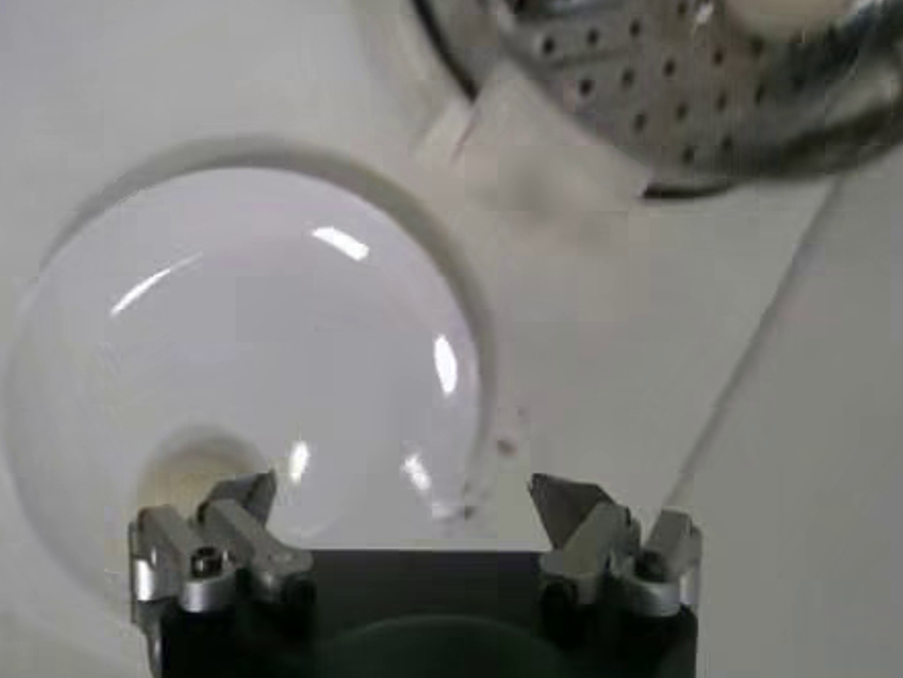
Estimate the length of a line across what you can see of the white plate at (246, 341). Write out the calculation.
True span: about 30.1 cm
Opposite edges: (7, 428), (459, 309)
Apparent span = sqrt((459 - 7)^2 + (428 - 309)^2) = 467 px
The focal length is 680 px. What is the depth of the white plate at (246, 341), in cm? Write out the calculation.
Distance from the camera = focal length * true span / apparent span = 680 * 30.1 / 467 = 43.8 cm
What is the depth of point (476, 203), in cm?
48.8
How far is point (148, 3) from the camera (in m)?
0.429
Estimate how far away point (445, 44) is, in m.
0.321
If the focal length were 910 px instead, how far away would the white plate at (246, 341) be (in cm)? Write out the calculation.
Distance from the camera = focal length * true span / apparent span = 910 * 30.1 / 467 = 58.7 cm
